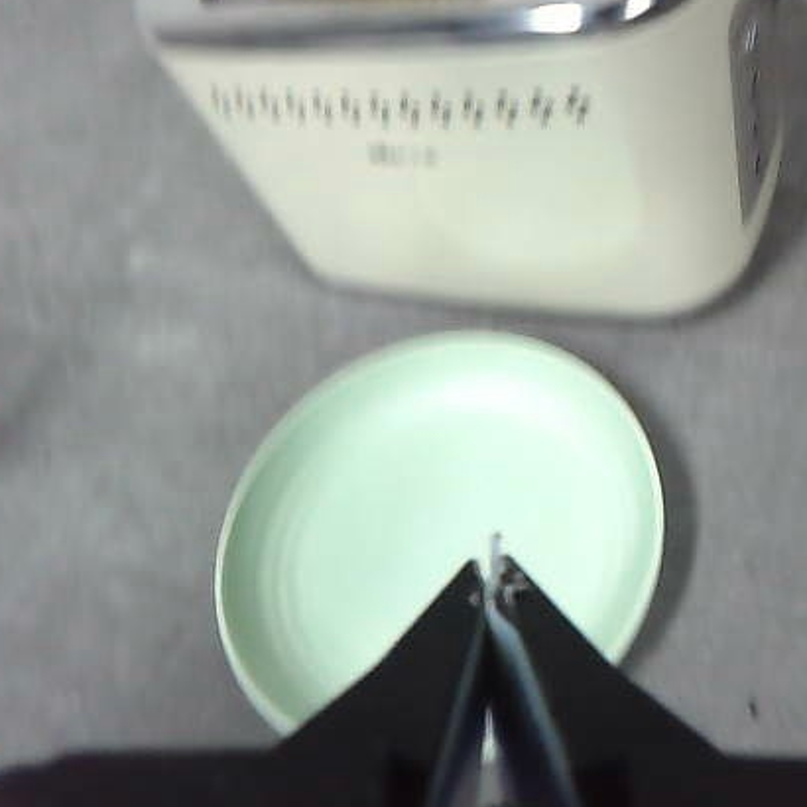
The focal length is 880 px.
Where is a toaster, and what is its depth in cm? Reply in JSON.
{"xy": [544, 132], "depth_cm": 32.9}
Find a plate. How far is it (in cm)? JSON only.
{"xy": [451, 441], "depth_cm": 42.6}
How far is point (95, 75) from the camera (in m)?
0.70
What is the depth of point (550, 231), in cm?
38.0
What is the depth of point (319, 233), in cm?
44.6
